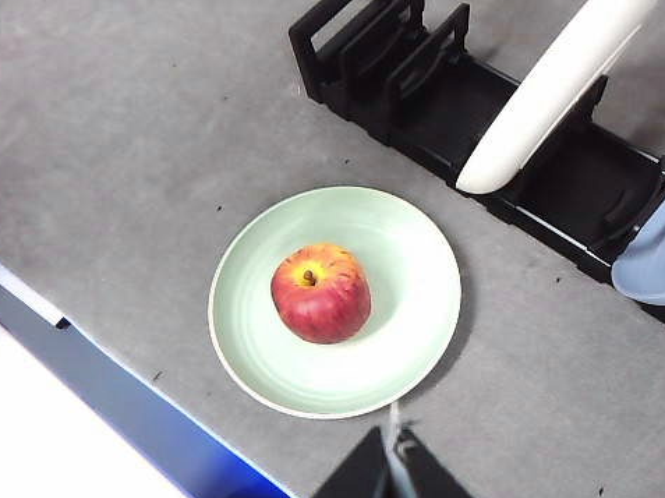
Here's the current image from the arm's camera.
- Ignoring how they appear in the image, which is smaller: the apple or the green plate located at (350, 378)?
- The apple.
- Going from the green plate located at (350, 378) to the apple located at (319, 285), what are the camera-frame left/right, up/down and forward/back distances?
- Left: 19 millimetres, up: 70 millimetres and back: 36 millimetres.
